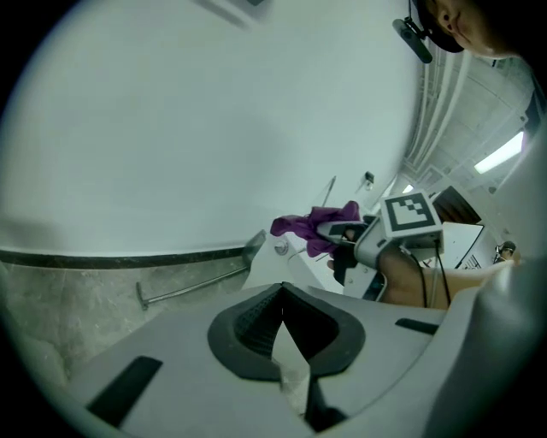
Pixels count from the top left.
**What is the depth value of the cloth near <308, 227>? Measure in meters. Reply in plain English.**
In camera coordinates, the cloth near <308, 227> has a depth of 0.243 m.

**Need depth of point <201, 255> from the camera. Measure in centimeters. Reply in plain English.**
The z-distance from the camera to point <201, 255> is 63.4 cm.

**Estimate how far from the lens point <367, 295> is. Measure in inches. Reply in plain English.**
The estimated depth of point <367, 295> from the camera is 4.8 in.

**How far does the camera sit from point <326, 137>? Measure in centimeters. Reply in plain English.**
Along the camera's viewing axis, point <326, 137> is 59.3 cm out.

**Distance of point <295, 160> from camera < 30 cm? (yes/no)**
no

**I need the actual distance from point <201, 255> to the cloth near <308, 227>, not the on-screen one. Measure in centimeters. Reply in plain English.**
In the real scene, point <201, 255> and the cloth near <308, 227> are separated by 64.8 cm, point to point.

